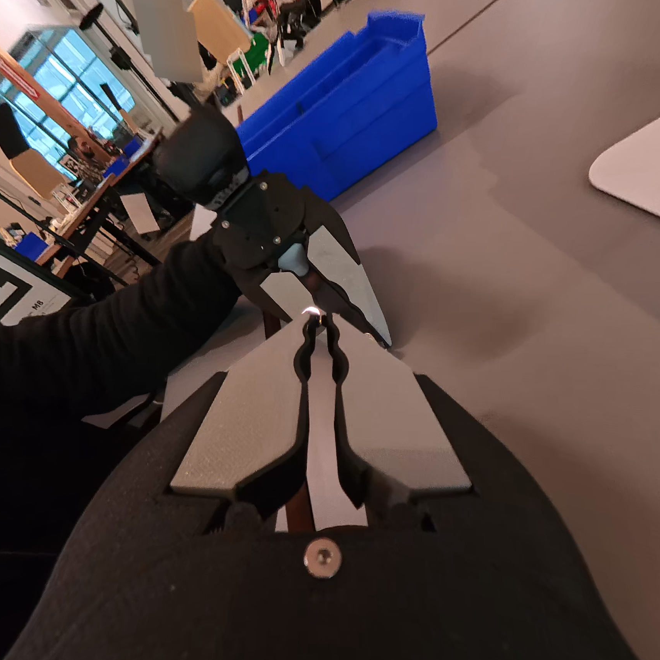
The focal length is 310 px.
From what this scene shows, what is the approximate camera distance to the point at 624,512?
13.0 centimetres

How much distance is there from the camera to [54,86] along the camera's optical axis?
4.652m

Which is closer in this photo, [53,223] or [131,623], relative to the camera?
[131,623]

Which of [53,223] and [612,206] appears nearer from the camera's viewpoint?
[612,206]

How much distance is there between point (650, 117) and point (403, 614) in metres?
0.355

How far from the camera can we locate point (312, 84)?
0.500m

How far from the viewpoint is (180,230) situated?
3754 mm

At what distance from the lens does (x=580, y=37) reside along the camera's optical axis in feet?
1.123

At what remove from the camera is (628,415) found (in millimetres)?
148

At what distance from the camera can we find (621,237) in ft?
0.656

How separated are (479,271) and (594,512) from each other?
6.33 inches

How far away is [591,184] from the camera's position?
230 mm

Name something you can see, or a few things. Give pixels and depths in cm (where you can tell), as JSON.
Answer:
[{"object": "pale rounded board", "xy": [652, 175], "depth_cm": 21.0}, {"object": "blue plastic bin", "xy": [352, 106], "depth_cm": 35.4}, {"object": "small shiny nut", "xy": [311, 311]}]

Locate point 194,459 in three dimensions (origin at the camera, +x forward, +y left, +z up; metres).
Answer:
(0.067, 0.030, -0.029)

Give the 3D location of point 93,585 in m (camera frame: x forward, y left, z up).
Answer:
(0.046, 0.038, -0.041)

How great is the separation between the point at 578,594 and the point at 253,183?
259 millimetres

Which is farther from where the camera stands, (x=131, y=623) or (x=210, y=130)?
(x=210, y=130)

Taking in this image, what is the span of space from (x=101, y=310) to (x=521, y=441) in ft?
1.437
